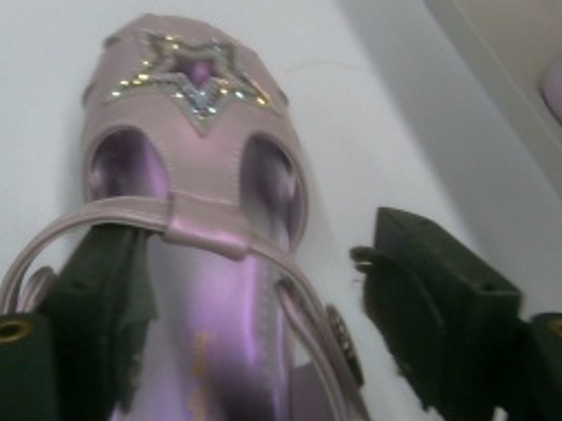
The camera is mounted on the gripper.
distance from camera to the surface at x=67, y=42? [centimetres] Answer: 19.0 cm.
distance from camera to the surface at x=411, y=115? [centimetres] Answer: 21.2 cm.
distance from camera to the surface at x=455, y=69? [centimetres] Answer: 23.4 cm.
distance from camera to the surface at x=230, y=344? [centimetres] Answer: 10.3 cm.
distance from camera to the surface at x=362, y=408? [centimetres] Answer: 14.6 cm.
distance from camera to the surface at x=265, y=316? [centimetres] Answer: 10.8 cm.
